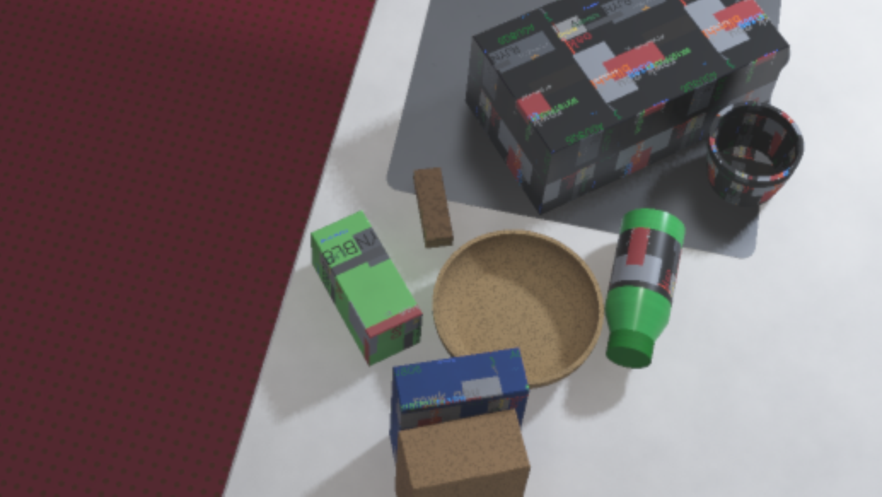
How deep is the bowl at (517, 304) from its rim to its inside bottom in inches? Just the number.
1.0
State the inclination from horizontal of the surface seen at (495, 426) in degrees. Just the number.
0
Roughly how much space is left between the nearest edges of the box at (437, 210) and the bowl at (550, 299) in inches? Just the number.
0.7
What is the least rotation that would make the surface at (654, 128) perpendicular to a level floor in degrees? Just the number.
0
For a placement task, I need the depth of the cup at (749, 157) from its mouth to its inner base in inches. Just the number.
1.8
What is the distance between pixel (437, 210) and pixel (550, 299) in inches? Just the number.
3.9
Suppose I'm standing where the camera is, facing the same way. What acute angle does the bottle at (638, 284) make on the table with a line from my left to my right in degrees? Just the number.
77
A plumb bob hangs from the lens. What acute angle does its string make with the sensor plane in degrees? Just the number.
62
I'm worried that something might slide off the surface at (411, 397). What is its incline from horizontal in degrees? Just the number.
0
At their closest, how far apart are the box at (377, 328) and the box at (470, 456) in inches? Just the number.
3.3
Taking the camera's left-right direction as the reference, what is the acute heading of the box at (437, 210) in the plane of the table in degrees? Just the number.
81
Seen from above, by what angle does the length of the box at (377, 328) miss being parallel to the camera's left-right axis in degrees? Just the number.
61
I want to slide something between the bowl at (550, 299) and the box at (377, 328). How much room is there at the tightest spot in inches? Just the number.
0.3
